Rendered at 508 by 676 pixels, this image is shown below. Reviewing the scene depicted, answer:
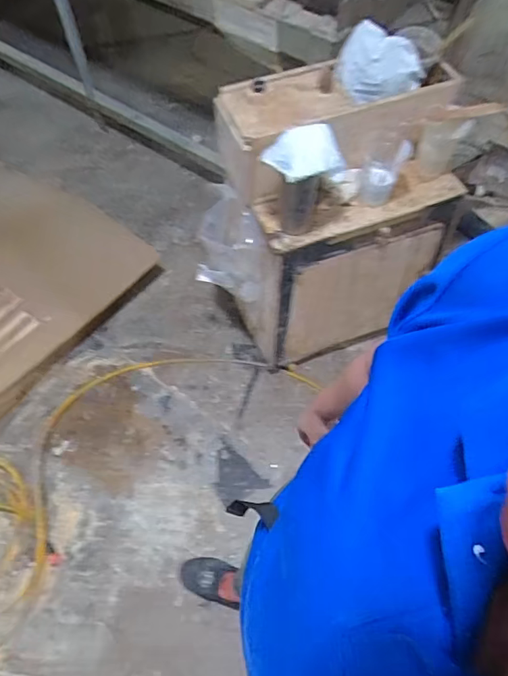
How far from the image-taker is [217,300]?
1.74 meters

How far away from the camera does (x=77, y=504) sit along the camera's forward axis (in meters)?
1.36

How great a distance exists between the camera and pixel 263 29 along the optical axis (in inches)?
50.24

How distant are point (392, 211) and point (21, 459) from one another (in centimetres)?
124.1

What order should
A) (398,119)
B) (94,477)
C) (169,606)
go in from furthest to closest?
(94,477) → (169,606) → (398,119)

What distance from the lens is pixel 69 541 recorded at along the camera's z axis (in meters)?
1.32

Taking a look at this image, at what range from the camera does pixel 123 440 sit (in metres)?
1.45

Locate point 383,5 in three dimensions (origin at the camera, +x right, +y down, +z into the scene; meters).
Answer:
(0.342, -0.881, 1.275)

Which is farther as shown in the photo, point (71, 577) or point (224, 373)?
point (224, 373)

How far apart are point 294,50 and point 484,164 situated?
96.6 centimetres

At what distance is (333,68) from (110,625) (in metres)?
1.47

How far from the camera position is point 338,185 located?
112.6 cm

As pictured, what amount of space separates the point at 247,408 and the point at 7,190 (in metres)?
1.18

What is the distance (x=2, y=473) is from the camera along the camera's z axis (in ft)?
4.53

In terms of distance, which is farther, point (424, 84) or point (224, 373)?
point (224, 373)

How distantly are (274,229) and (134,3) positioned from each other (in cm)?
170.5

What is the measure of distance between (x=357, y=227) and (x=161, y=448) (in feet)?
2.79

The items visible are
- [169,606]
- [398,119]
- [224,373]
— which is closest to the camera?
[398,119]

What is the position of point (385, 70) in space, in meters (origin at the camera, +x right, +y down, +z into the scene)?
(0.289, -0.589, 1.060)

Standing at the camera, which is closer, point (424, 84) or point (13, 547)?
point (424, 84)

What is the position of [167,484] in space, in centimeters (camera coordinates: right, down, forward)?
(-25.1, 42.4, 138.3)

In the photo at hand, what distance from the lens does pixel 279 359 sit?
1.51m

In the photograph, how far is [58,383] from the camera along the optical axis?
153.7cm
